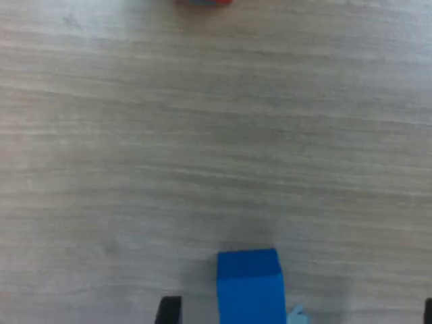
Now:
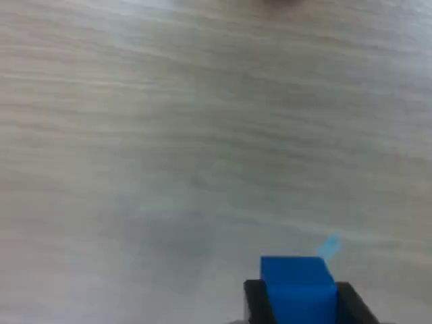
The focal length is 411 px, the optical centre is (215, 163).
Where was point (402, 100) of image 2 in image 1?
[369, 123]
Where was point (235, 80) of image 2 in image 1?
[152, 115]
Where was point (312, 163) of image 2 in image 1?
[266, 211]
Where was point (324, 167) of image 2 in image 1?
[281, 215]
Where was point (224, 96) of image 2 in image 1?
[141, 136]
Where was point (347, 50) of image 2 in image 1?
[290, 66]
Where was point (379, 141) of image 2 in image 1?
[347, 177]
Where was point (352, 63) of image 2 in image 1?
[298, 80]
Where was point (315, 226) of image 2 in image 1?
hidden
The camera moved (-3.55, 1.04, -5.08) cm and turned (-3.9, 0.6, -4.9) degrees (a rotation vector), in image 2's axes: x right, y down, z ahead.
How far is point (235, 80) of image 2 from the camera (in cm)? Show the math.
In image 1: (152, 115)
Lens distortion: small
With the camera's turn undone = (152, 115) rotated by (3.9, -0.6, 4.9) degrees = (152, 81)
Shift in x = 152 - 235 = -83 px
Pixels from centre = 152 - 215 = -63 px
Depth = (focal length * move right - pixels from centre * move ahead) / shift = (411 * (-3.55) - (-63) * (-5.08)) / (-83) = (-1459.05 - 320.04) / (-83) = -1779.09 / (-83) = 21.4 cm
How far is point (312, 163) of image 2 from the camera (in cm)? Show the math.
In image 1: (266, 211)
Lens distortion: small
With the camera's turn undone = (266, 211) rotated by (3.9, -0.6, 4.9) degrees = (258, 187)
Shift in x = 258 - 312 = -54 px
Pixels from centre = 258 - 215 = 43 px
Depth = (focal length * move right - pixels from centre * move ahead) / shift = (411 * (-3.55) - 43 * (-5.08)) / (-54) = (-1459.05 - (-218.44)) / (-54) = -1240.61 / (-54) = 23.0 cm
